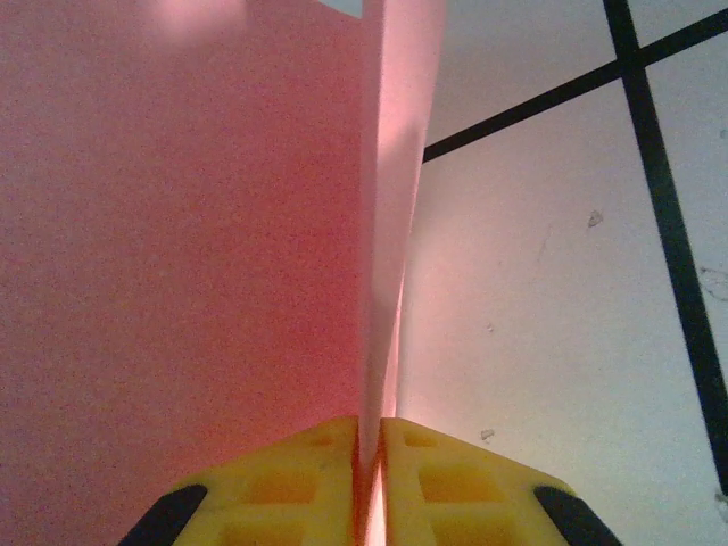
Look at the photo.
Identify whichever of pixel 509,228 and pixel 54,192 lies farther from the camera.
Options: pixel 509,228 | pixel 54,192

pixel 54,192

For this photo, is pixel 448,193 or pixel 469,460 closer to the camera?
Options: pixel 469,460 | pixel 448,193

pixel 469,460

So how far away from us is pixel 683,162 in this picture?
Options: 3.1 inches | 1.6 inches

3.1 inches

